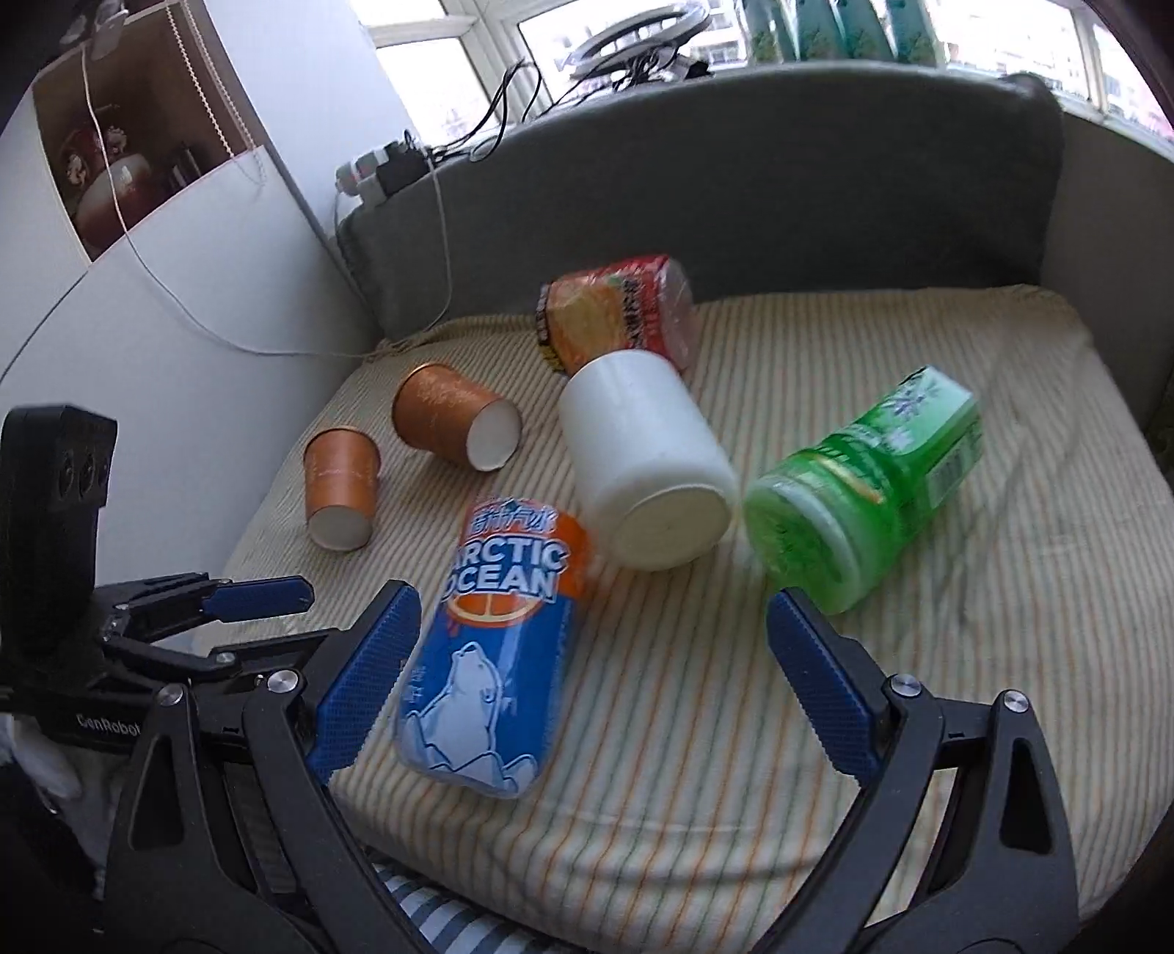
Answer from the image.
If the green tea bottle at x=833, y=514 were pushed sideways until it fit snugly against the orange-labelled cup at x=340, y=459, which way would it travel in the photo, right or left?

Left

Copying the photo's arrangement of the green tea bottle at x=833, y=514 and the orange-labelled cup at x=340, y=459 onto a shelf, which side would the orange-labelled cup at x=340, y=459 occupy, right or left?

Left

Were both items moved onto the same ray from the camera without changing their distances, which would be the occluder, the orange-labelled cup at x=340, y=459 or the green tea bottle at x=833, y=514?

The green tea bottle

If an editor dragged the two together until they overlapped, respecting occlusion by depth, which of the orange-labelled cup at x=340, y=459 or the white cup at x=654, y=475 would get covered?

The orange-labelled cup

